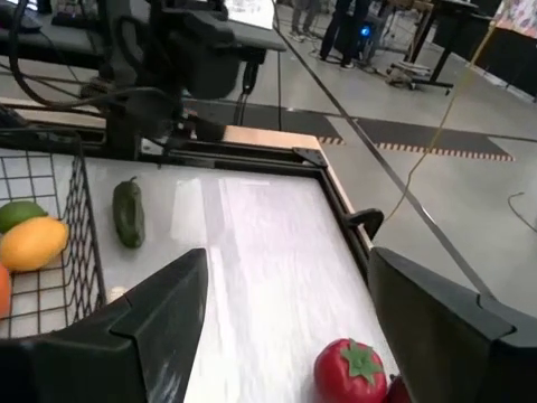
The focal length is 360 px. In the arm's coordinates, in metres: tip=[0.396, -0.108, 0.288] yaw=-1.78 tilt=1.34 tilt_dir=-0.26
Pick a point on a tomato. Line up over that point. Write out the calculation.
Tomato: at (350, 369)
Going straight down, the gripper lands: below the image
Gap right in the image ~ 0.130 m
Gap up in the image ~ 0.111 m
Image right, in the arm's axes = (cos(yaw), sin(yaw)) = (cos(-1.78), sin(-1.78)) = (-0.208, -0.978)
Image up, in the arm's axes = (-sin(yaw), cos(yaw)) = (0.978, -0.208)
Move = gap right * image right + gap up * image up = 0.130 * (-0.208, -0.978) + 0.111 * (0.978, -0.208) = (0.082, -0.150) m
Goal = tip + move = (0.396, -0.108) + (0.082, -0.150) = (0.478, -0.258) m
Length of the move = sqrt(0.082**2 + (-0.150)**2) = 0.171 m
Lined up to begin with (within 0.02 m)? 0.171 >= 0.02, so no
